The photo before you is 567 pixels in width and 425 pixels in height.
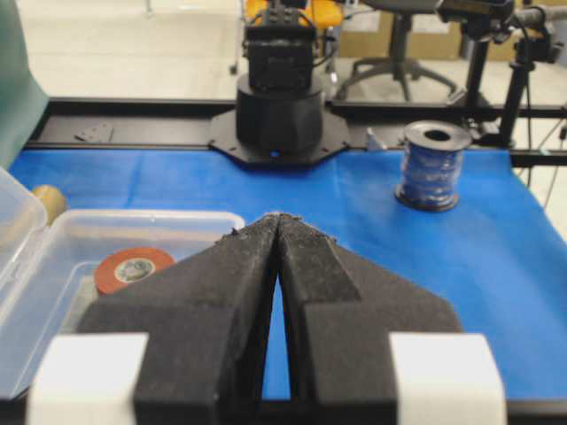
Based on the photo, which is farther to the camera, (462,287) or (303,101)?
(303,101)

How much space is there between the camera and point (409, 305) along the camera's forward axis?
2.55 inches

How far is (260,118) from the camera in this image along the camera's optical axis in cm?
68.5

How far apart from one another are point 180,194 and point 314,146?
18.8cm

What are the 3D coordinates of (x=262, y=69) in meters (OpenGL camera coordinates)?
(-0.012, 0.162, -0.655)

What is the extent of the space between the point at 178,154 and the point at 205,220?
24.2 centimetres

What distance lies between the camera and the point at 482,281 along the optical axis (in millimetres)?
105

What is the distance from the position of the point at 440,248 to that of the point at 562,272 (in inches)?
17.83

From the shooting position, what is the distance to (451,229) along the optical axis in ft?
1.928

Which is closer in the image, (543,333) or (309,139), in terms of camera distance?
(543,333)

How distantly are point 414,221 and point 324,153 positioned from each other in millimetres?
164

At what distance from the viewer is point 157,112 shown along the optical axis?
33.37 inches

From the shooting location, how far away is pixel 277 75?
0.659 meters

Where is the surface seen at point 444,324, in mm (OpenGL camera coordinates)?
(18, -13, -61)

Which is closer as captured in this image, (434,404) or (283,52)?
(434,404)

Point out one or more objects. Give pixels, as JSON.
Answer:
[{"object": "box", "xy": [26, 301]}]

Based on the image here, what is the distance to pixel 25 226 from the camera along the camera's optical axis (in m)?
0.520

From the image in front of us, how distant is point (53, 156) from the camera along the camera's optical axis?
725mm
